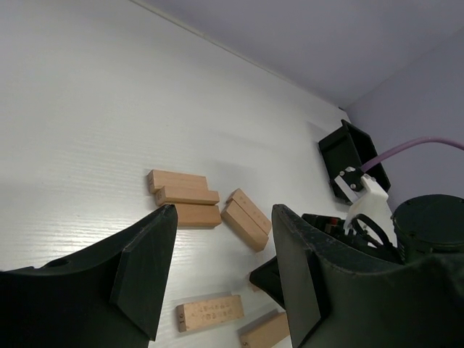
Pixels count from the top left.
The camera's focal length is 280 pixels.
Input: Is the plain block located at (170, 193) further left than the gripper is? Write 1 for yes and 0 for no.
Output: 1
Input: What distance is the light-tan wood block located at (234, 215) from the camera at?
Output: 37.6 centimetres
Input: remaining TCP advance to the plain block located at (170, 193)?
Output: 10.4 centimetres
